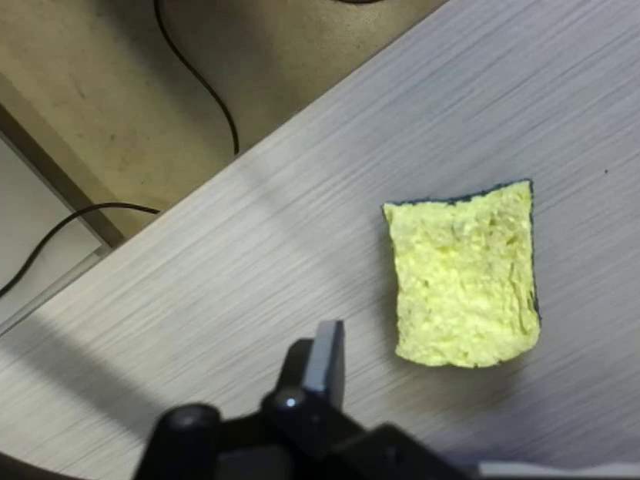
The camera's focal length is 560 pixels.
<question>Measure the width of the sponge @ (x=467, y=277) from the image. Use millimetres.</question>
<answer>About 48 mm.</answer>
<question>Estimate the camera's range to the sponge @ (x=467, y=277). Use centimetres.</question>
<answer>About 20.1 cm.</answer>
